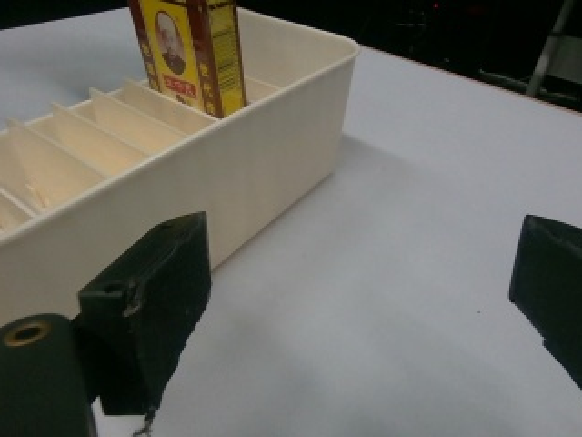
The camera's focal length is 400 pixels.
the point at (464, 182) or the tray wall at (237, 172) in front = tray wall at (237, 172)
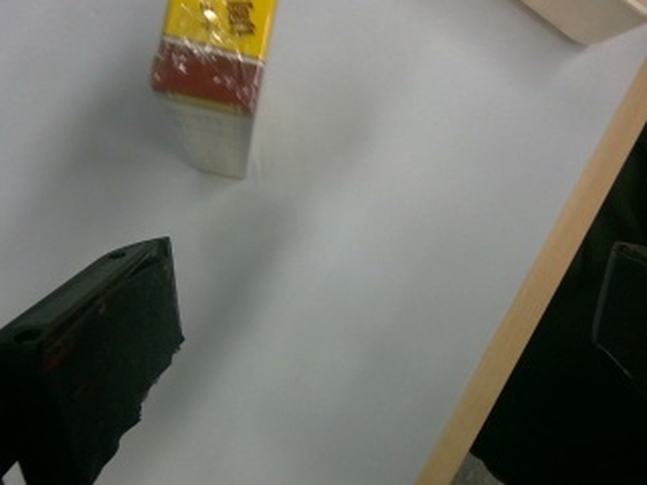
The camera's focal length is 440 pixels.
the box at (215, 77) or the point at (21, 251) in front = box at (215, 77)
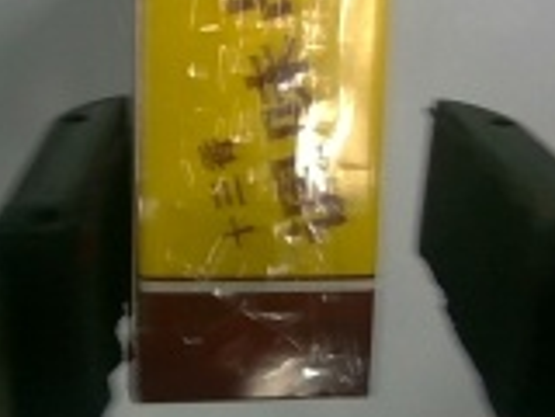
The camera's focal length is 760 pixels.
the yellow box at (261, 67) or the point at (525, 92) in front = yellow box at (261, 67)
